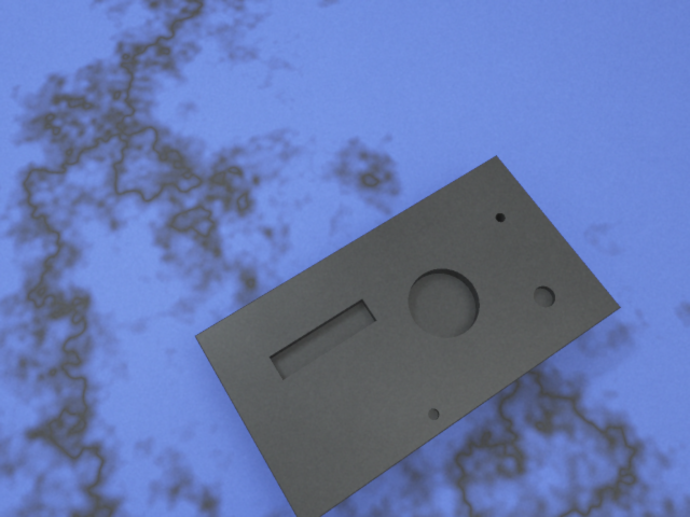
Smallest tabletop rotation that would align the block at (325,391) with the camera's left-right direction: 33 degrees
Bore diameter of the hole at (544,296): 0.4 in
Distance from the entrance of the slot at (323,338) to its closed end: 0.2 in
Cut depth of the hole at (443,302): 0.3 in
